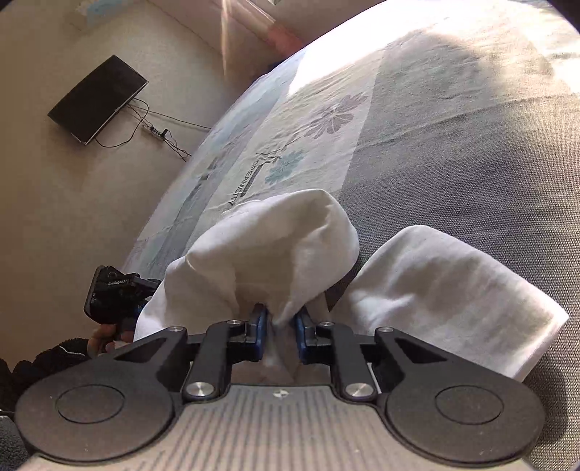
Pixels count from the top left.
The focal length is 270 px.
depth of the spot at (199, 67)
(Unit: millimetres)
2021 millimetres
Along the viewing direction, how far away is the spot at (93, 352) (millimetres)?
273 millimetres
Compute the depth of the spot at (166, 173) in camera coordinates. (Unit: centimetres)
188.6 centimetres
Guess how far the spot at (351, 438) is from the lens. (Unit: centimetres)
4.0 centimetres
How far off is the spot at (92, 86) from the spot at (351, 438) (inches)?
85.8 inches
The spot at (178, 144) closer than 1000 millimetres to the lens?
no
